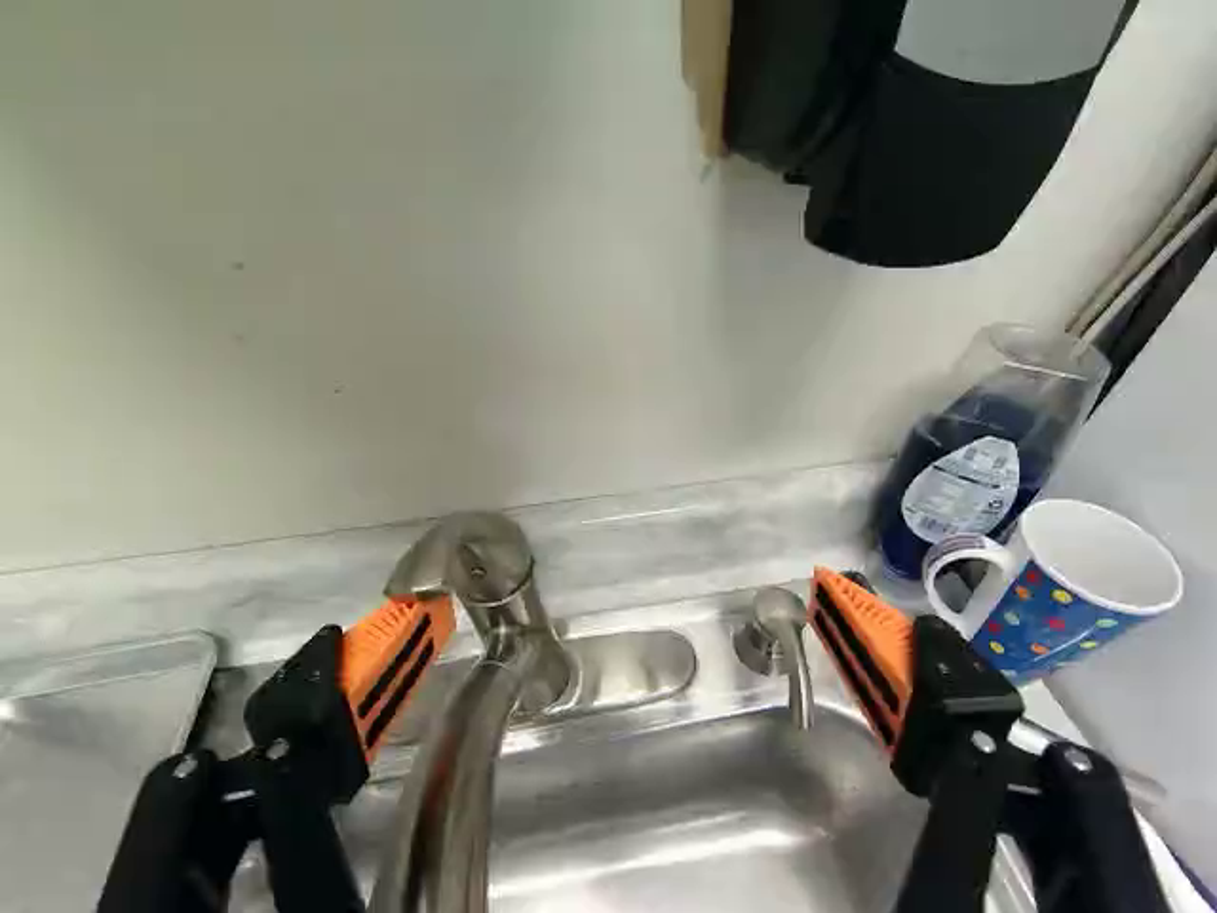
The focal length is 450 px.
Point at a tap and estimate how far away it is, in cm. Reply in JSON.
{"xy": [476, 556], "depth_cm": 23.7}
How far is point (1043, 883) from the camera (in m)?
0.092
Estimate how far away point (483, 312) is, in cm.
26.2
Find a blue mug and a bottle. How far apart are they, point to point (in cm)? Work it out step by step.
Blue mug: at (1079, 575), depth ≈ 27.3 cm
Bottle: at (974, 461), depth ≈ 30.7 cm
Offset across the image ≈ 8.2 cm
Depth offset = 30.7 − 27.3 = 3.4 cm
Straight-line distance = √(offset across the image² + depth offset²) = √(8.2² + 3.4²) = 8.9 cm
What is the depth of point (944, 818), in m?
0.088
